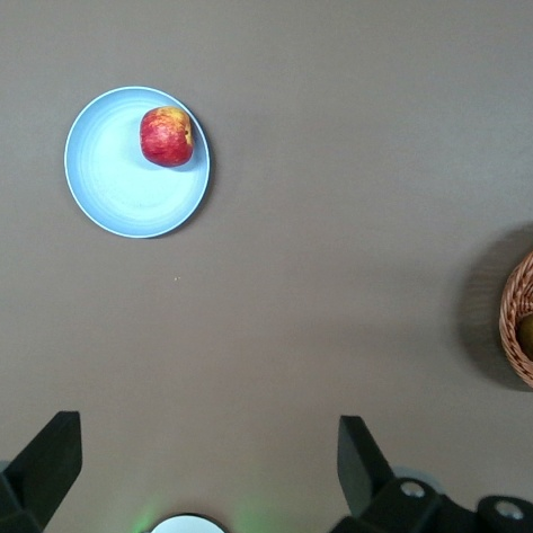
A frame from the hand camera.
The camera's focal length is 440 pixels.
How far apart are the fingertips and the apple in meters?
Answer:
0.449 m
